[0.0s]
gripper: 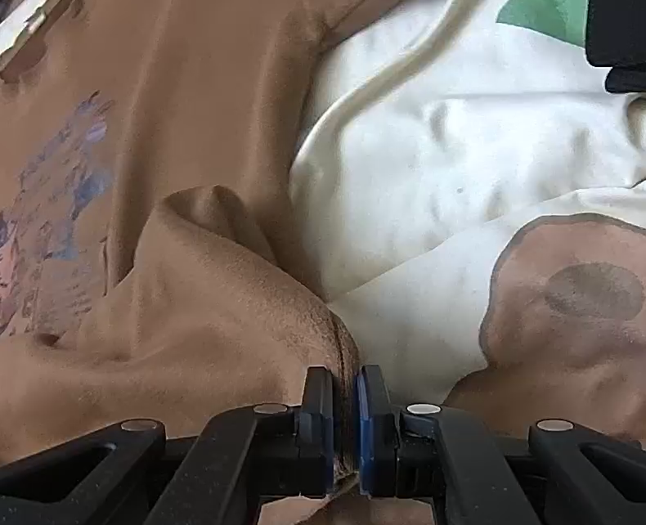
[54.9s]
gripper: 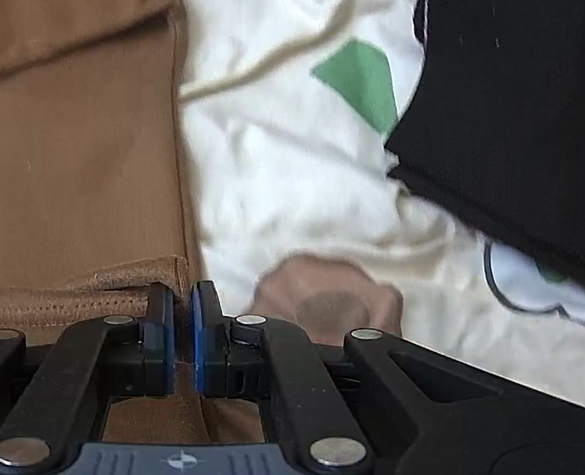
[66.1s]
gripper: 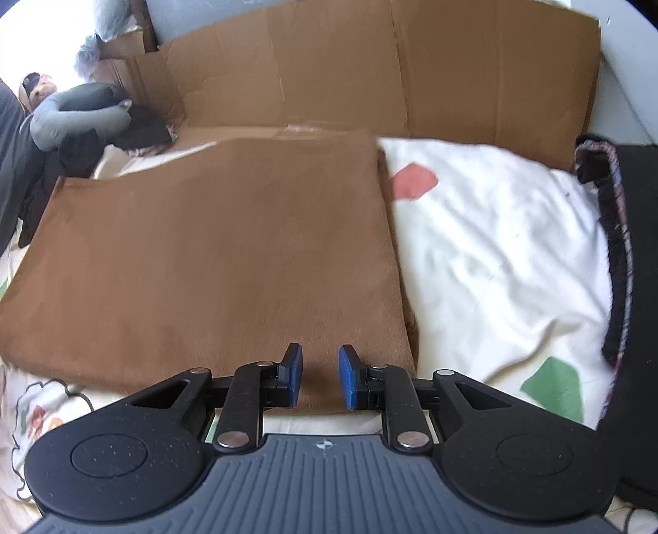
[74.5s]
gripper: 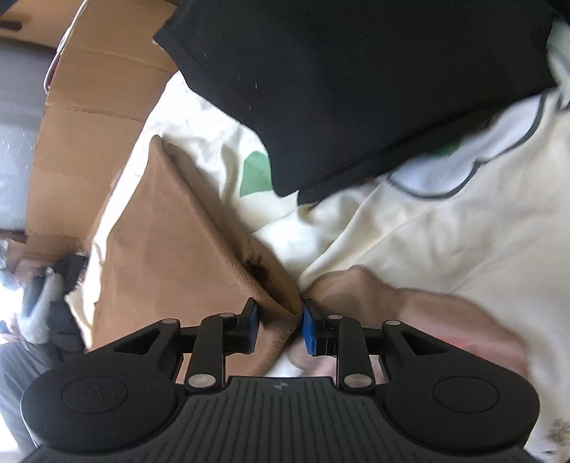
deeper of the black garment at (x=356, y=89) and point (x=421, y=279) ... Point (x=421, y=279)
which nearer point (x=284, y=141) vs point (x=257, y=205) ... Point (x=284, y=141)
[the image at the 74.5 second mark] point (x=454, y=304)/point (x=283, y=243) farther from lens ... Point (x=283, y=243)
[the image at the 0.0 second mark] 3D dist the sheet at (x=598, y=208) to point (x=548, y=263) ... 1 inch
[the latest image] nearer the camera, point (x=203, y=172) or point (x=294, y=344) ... Point (x=294, y=344)
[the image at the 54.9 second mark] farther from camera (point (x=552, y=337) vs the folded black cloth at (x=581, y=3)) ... Point (x=552, y=337)
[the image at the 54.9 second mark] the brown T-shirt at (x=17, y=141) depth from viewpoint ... 10 inches
